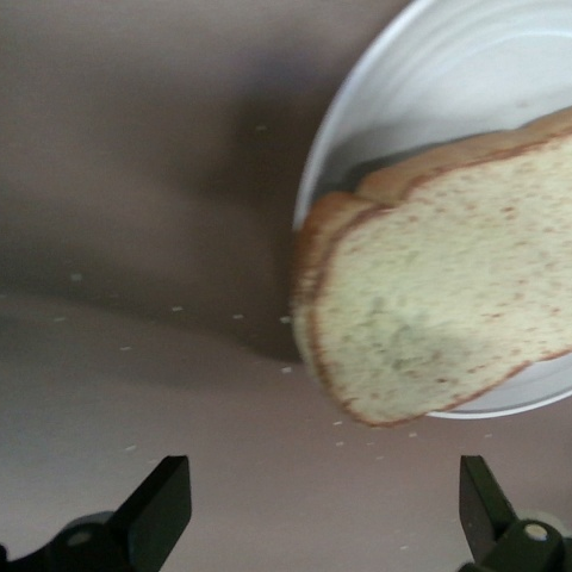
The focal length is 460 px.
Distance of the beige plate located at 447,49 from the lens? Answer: Approximately 151 mm
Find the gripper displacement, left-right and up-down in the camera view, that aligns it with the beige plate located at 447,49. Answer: Right: 41 mm, up: 142 mm
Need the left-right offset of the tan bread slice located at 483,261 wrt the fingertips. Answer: Right: 58 mm
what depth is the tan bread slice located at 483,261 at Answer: Approximately 172 mm
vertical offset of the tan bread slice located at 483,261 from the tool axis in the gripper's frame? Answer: Up: 72 mm
